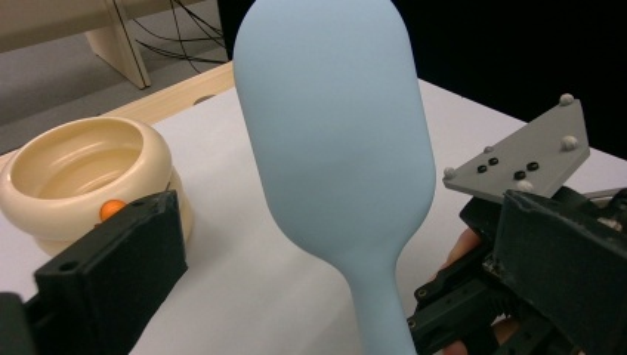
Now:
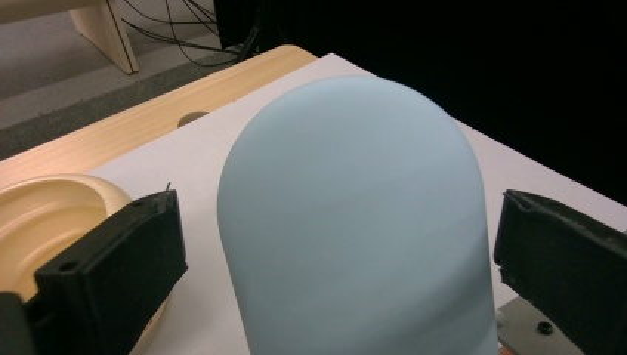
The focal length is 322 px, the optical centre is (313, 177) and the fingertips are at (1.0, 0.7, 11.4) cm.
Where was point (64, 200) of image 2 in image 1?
[107, 141]
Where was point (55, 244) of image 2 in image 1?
[100, 182]
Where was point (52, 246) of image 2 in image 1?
[98, 183]
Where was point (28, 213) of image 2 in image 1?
[77, 151]
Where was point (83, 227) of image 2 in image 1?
[122, 171]
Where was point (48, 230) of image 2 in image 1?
[92, 171]
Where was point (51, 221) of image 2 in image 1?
[95, 163]
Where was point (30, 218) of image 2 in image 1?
[78, 157]
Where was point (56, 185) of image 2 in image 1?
[102, 126]
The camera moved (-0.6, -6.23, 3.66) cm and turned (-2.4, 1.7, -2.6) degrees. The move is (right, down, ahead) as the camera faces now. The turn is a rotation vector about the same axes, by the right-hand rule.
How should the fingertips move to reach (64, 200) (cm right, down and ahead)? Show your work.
In image 1: (107, 141)
Lens distortion: small
Corrected for the turn = (107, 141) rotated by (2.4, -1.7, 2.6) degrees = (94, 117)
Parallax in y = 117 - 200 = -83 px
Pixels from centre = 117 - 177 = -60 px
Depth = (focal length × move down - pixels from centre × move ahead) / parallax = (322 × (-6.23) - (-60) × 3.66) / (-83) = (-2006.06 - (-219.6)) / (-83) = -1786.46 / (-83) = 21.5 cm
Right of the camera ≈ -16.8 cm
Down from the camera ≈ 1.5 cm
From the fingertips = (right, down, depth) - fingertips = (-16.8, 1.5, 21.5) - (1.0, 0.7, 11.4) = (-17.8, 0.8, 10.1) cm
Between the fingers? no
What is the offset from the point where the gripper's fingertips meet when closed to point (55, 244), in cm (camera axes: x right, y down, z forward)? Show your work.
In image 1: (100, 182)
Lens distortion: small
Corrected for the turn = (100, 182) rotated by (2.4, -1.7, 2.6) degrees = (86, 158)
Parallax in y = 158 - 244 = -86 px
Pixels from centre = 158 - 177 = -19 px
Depth = (focal length × move down - pixels from centre × move ahead) / parallax = (322 × (-6.23) - (-19) × 3.66) / (-86) = (-2006.06 - (-69.54)) / (-86) = -1936.52 / (-86) = 22.5 cm
Right of the camera ≈ -18.3 cm
Down from the camera ≈ 4.8 cm
From the fingertips = (right, down, depth) - fingertips = (-18.3, 4.8, 22.5) - (1.0, 0.7, 11.4) = (-19.3, 4.1, 11.1) cm
Between the fingers? no
